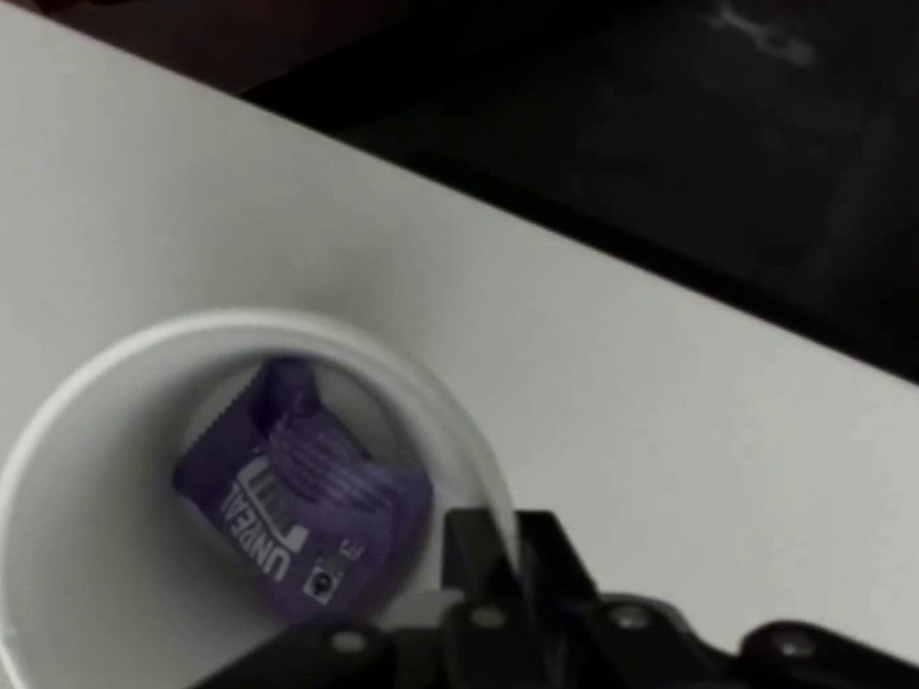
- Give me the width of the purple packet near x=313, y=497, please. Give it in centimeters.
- 4.0 centimeters.
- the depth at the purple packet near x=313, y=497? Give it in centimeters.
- 23.1 centimeters.
